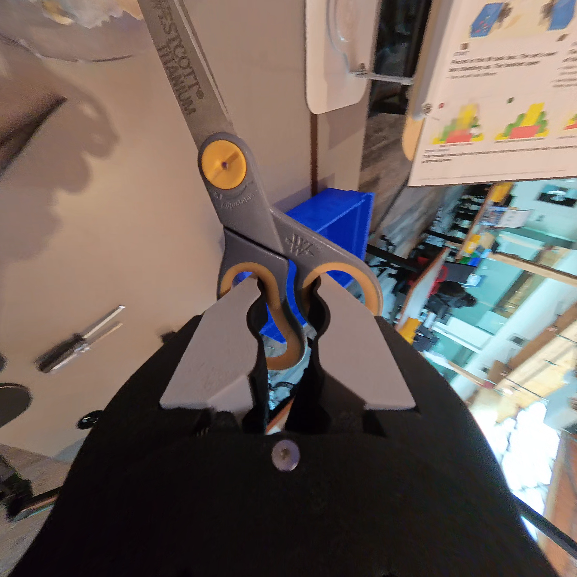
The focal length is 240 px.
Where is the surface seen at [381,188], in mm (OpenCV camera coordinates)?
(912, -986, 2383)

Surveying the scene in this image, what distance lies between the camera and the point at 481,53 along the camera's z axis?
11.11 inches

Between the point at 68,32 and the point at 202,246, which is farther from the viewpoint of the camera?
the point at 202,246

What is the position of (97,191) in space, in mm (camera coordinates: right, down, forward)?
(-198, -101, 250)

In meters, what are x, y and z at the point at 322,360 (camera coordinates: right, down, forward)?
(0.010, 0.022, 0.075)

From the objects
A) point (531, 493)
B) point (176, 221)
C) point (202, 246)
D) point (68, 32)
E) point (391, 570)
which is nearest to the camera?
point (391, 570)

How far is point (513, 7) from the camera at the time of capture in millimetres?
258

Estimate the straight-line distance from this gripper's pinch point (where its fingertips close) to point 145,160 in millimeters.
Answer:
234

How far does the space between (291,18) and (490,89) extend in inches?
10.53

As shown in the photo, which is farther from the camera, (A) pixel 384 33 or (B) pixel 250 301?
(A) pixel 384 33

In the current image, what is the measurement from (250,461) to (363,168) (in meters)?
2.287

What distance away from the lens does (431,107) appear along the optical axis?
0.997 feet

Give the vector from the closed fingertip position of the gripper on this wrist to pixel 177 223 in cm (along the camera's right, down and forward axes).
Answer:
(-15.0, -7.3, 17.3)

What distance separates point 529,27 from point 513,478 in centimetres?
661.0

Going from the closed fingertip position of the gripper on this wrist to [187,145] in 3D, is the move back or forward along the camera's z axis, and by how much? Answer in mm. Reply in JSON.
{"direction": "forward", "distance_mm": 138}

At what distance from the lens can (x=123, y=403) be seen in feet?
0.205

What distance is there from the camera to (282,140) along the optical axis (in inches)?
15.17

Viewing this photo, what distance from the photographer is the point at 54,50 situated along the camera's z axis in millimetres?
191

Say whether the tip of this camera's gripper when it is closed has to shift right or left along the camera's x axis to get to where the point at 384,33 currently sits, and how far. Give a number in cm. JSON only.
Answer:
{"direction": "right", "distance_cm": 48.4}

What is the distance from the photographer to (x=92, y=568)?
3.6 cm

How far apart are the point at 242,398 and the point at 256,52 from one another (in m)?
0.395

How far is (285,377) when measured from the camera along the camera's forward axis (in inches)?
113.78

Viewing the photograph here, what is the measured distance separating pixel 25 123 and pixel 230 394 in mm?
289

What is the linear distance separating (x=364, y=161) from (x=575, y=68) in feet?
6.099

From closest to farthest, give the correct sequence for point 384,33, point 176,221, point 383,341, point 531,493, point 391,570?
point 391,570 < point 383,341 < point 176,221 < point 384,33 < point 531,493

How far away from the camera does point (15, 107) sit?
7.50 inches

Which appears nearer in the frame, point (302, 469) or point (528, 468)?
point (302, 469)
